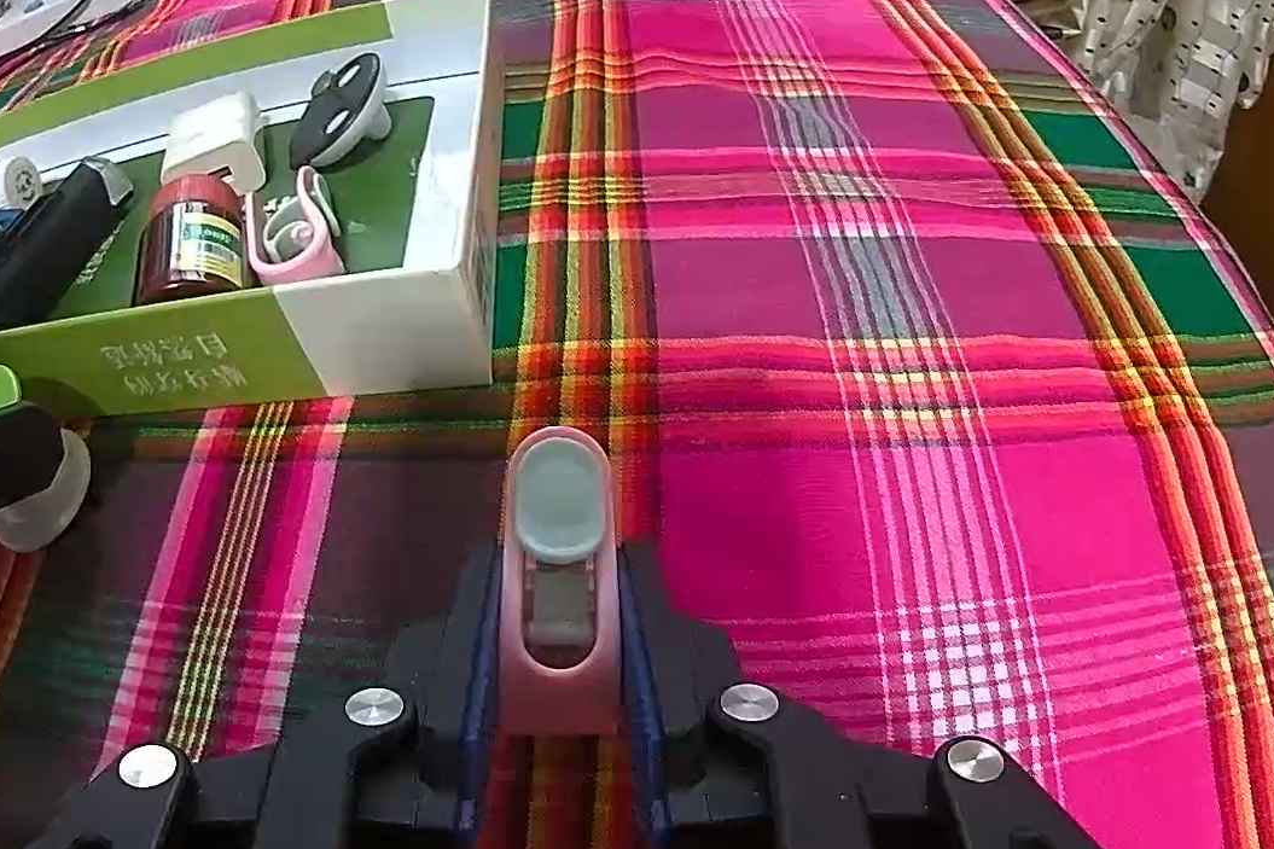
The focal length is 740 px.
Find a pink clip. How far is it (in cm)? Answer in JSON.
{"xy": [557, 511], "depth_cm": 11.4}
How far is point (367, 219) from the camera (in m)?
0.20
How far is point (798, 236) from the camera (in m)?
0.18
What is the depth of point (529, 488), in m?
0.12
